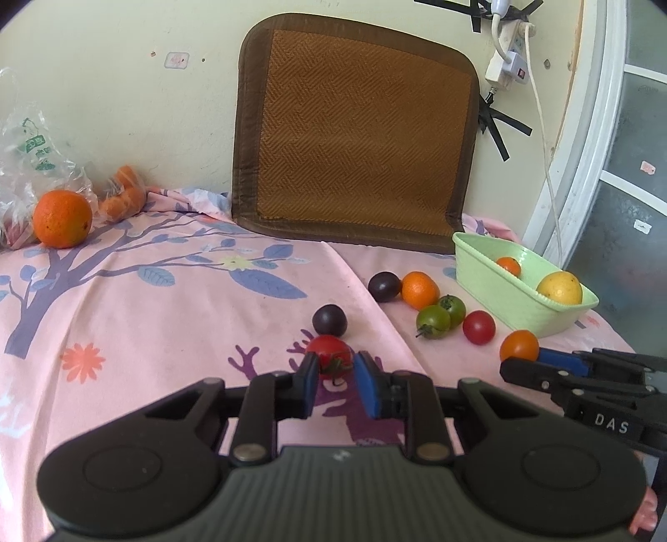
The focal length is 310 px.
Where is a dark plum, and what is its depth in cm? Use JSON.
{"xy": [329, 319], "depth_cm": 20.7}
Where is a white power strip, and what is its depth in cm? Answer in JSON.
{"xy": [495, 72], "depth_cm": 38.7}
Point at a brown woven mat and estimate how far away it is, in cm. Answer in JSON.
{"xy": [354, 138], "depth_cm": 41.5}
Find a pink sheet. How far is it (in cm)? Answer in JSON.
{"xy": [166, 316], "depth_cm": 19.2}
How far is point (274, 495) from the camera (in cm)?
4.7
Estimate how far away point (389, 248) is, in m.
0.412
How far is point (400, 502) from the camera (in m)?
0.045
